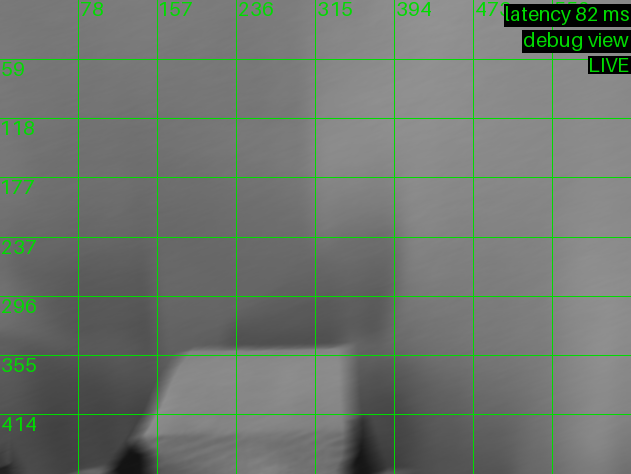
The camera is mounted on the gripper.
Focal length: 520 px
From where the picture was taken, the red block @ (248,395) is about 5.4 in away.
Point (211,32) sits 7.2 in from the camera.
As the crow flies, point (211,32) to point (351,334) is 4.7 in.
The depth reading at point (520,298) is 7.6 in.
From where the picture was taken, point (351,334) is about 7.7 in away.
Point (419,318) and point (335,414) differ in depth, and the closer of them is point (335,414).
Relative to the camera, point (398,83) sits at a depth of 7.2 in.
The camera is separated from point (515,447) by 7.9 in.
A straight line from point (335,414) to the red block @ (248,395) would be 1.0 in long.
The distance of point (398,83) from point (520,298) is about 3.5 in.
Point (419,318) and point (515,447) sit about 2.5 in from each other.
